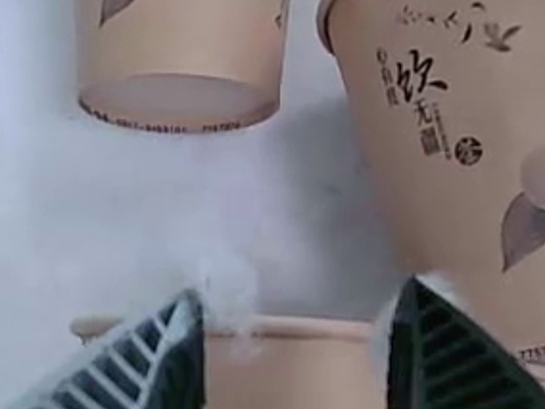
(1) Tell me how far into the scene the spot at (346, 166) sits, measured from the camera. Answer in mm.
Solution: 248 mm
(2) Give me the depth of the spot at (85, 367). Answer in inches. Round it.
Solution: 4 in
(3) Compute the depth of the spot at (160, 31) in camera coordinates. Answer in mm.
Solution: 197 mm
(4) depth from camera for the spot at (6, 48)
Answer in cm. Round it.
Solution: 27 cm
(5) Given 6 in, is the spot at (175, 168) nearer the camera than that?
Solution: No
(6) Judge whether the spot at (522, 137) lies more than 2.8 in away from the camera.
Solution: Yes
